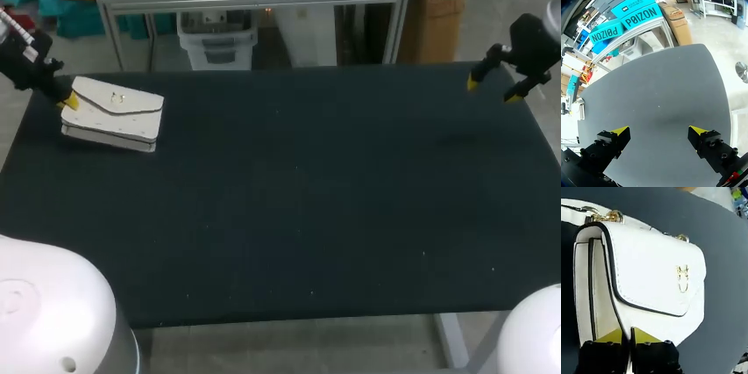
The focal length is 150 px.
Which has more distance from the camera: pixel (x=700, y=363) or pixel (x=720, y=197)?
Pixel (x=720, y=197).
Find the distance between pixel (x=693, y=237) and the camera. Report lengths in cm.
33.5cm.
I want to know how far pixel (x=700, y=363) is from pixel (x=666, y=231). Report lengths in cm.
32.6cm.
Pixel (x=722, y=347) is how far from pixel (x=720, y=310)? Report lengths in cm.
13.3cm.
So how far away from us is pixel (x=724, y=201) in this picture? Report lengths in cm.
277.0cm.
Can you tell how far pixel (x=722, y=347) is from the camera? Report lengths in cm.
40.6cm.
how far pixel (x=693, y=237) from pixel (x=720, y=197)
Report lengths in cm.
322.5cm.
Along the optical axis, what's the offset from pixel (x=666, y=231) to pixel (x=720, y=310)? Report lengths in cm.
11.4cm.
